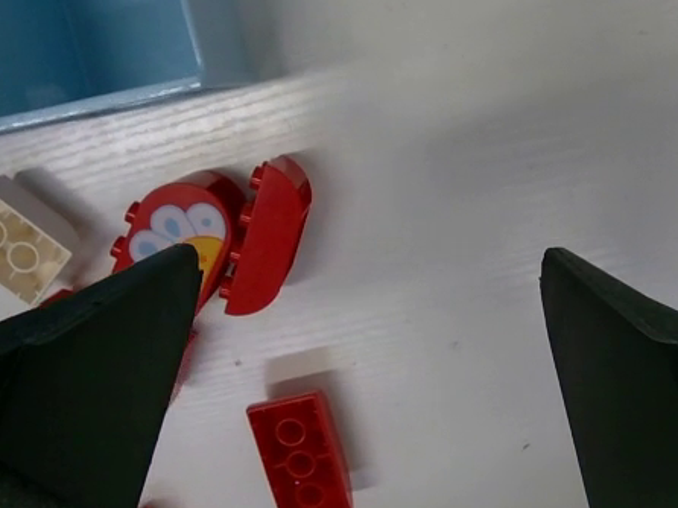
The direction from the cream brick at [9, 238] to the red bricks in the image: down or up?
down
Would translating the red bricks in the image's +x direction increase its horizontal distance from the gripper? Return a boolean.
false
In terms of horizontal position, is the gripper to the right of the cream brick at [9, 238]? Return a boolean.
true
